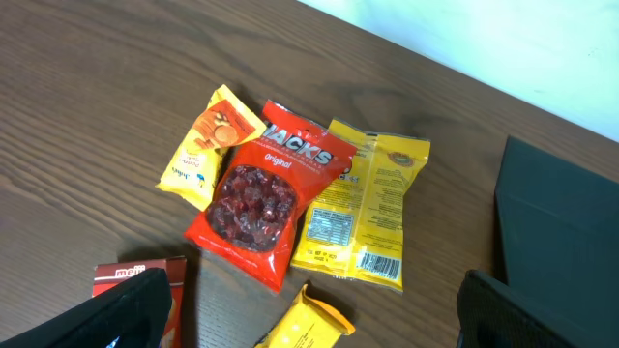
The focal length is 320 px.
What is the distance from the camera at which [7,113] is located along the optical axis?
0.332 metres

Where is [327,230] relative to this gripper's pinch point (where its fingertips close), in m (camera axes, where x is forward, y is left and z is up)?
(0.217, -0.016, -0.022)

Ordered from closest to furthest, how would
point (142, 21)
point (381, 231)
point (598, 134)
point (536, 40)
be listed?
point (381, 231) → point (536, 40) → point (142, 21) → point (598, 134)

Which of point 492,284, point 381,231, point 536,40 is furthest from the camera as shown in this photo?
point 536,40

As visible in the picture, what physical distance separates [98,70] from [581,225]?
595 millimetres

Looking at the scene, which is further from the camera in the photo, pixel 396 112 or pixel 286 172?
pixel 396 112

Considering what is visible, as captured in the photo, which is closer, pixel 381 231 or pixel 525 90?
pixel 381 231

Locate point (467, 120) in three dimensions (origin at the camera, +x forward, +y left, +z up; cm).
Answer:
(39.2, -19.5, 6.8)

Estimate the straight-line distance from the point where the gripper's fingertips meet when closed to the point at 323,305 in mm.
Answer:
226

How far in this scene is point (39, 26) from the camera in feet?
1.191

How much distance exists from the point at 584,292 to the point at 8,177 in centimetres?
61.7

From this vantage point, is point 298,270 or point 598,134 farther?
point 598,134

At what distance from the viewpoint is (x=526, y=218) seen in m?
0.356

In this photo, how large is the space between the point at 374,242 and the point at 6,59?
0.449 m

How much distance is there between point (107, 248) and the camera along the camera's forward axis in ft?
1.008

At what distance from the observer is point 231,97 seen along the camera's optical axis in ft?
1.082

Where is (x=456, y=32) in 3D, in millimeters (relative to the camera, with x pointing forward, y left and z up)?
(374, -174, 170)

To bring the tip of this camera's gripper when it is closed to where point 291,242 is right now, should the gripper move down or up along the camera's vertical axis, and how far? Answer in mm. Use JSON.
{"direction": "down", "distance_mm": 29}

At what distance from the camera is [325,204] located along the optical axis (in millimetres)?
319

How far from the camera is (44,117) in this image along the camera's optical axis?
335 mm

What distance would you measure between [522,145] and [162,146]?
430 millimetres

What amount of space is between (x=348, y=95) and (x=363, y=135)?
57 millimetres

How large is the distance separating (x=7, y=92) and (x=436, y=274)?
1.656ft

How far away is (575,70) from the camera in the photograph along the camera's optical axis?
14.04 inches

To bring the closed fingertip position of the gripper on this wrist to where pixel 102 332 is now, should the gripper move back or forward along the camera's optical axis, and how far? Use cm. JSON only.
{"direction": "back", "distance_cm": 2.8}

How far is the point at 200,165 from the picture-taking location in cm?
31.1

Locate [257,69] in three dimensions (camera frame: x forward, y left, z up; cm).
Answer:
(37.9, 6.6, 12.7)
